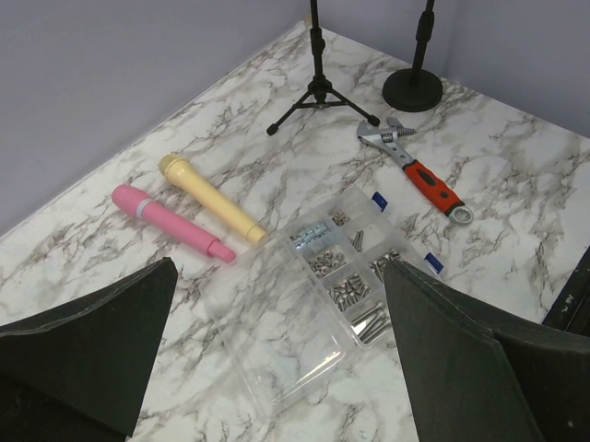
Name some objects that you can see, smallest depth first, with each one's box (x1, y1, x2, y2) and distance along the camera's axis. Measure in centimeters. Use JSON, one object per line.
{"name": "metal screw", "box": [362, 319, 392, 344], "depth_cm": 46.0}
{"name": "clear plastic organizer box", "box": [199, 188, 431, 416], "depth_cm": 49.0}
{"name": "red adjustable wrench", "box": [357, 118, 474, 225], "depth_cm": 55.0}
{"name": "pink microphone", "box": [112, 185, 236, 262], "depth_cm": 56.0}
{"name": "yellow microphone", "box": [159, 154, 266, 243], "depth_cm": 58.4}
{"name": "black tripod stand", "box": [266, 0, 380, 135], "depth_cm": 62.9}
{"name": "black round base stand", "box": [383, 69, 443, 112], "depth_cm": 66.5}

